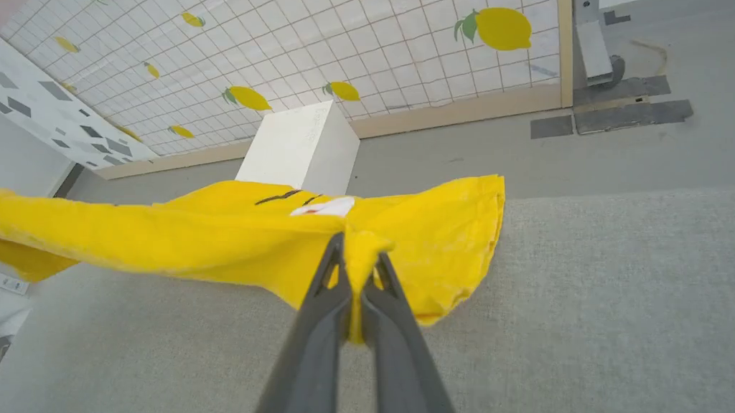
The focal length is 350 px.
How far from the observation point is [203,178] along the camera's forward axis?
1202 mm

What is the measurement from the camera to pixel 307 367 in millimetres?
61

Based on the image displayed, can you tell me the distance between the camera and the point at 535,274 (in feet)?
0.749

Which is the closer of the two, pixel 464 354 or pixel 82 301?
pixel 464 354

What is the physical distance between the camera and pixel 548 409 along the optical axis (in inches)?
7.14

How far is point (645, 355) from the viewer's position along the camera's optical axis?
0.594ft

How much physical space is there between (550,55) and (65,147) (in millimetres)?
1722

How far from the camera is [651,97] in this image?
2.163 ft

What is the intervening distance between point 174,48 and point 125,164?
839mm

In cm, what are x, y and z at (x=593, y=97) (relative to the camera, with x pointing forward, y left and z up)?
(70.9, -43.6, 21.2)

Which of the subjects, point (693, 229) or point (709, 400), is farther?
point (693, 229)

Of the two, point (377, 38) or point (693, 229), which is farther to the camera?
point (377, 38)

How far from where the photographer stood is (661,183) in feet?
1.864

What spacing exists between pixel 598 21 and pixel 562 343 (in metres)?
0.836

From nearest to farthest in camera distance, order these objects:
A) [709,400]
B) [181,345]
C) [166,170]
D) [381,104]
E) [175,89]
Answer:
[709,400]
[181,345]
[381,104]
[175,89]
[166,170]

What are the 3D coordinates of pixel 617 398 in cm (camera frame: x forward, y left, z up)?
(17.5, -12.1, -9.3)

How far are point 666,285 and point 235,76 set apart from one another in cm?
87.7

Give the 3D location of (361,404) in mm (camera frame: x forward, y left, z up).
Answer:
(210, 3, -118)

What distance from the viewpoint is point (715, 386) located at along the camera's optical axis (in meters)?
0.163

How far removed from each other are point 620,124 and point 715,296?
0.579 m

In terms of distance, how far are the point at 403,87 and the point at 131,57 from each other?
0.684 metres

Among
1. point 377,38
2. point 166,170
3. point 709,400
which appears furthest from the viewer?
point 166,170

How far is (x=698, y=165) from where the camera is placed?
22.19 inches
